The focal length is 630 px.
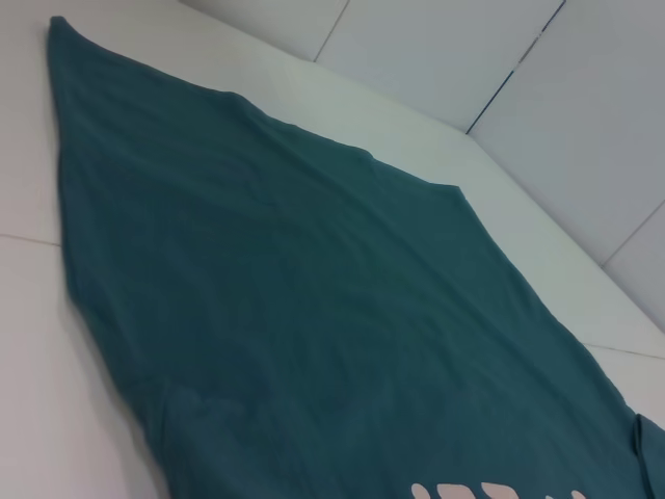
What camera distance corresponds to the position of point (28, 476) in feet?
0.793

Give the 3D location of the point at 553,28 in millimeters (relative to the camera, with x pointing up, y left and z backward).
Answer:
(396, -400, -1126)

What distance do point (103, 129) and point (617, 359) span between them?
0.578 meters

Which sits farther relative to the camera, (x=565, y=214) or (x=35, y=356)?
(x=565, y=214)

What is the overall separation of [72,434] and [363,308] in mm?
254

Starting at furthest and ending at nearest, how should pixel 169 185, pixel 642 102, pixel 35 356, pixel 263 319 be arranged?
pixel 642 102 → pixel 169 185 → pixel 263 319 → pixel 35 356

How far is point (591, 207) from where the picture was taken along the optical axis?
102.1 centimetres

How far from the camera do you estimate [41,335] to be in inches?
11.74

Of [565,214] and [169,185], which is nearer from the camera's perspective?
[169,185]

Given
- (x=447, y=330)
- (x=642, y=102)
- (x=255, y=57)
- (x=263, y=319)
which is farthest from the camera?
(x=642, y=102)

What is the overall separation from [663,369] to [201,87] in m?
0.620

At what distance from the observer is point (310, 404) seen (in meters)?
0.356

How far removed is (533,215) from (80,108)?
751mm

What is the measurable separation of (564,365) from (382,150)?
0.377m

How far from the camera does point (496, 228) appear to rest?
0.851 meters

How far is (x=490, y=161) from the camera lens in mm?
1163

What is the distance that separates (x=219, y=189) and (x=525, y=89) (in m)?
0.825

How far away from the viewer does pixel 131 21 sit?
2.318ft

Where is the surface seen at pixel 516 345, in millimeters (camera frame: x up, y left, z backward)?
(-83, -172, -574)

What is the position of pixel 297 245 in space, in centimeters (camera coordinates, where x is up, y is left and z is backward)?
(0.6, 2.2, -50.0)

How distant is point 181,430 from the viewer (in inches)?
10.82

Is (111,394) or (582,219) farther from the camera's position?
(582,219)

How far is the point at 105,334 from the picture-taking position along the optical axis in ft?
1.032
